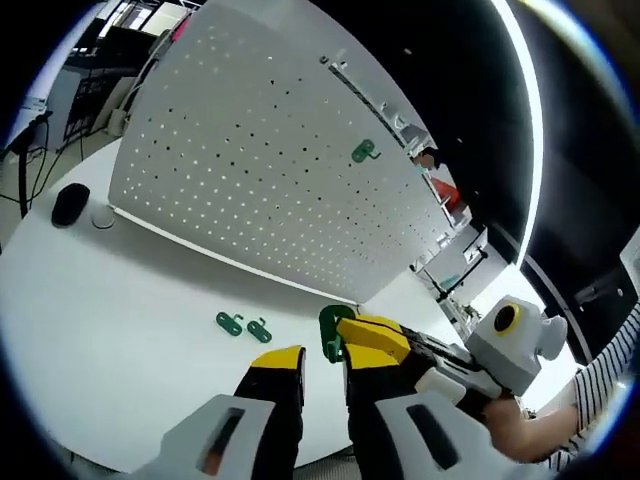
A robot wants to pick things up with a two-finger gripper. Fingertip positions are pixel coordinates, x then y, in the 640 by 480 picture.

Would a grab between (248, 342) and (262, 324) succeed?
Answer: Yes

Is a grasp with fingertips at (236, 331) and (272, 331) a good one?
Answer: No

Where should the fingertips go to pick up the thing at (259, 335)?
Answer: [[242, 323], [272, 344]]

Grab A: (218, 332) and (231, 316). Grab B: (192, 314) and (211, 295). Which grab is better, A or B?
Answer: A

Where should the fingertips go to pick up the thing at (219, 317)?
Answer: [[219, 337], [234, 315]]

